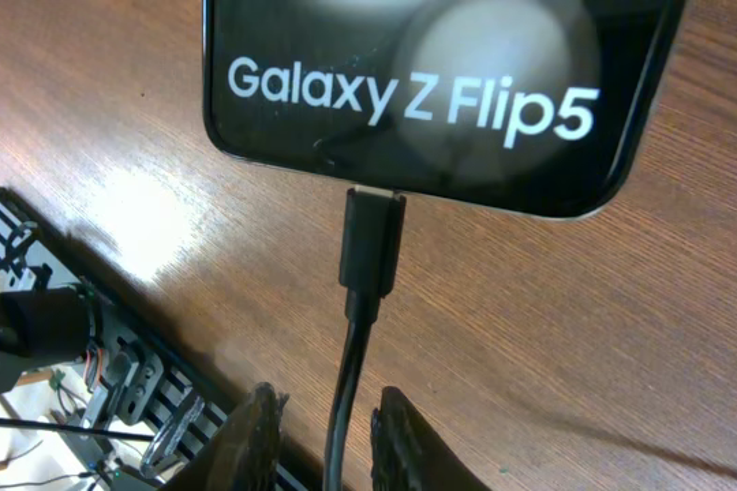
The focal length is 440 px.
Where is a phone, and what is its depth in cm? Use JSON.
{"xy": [472, 101], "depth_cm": 6.2}
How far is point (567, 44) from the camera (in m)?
0.057
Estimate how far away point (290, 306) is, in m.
0.333
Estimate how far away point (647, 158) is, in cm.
24.6
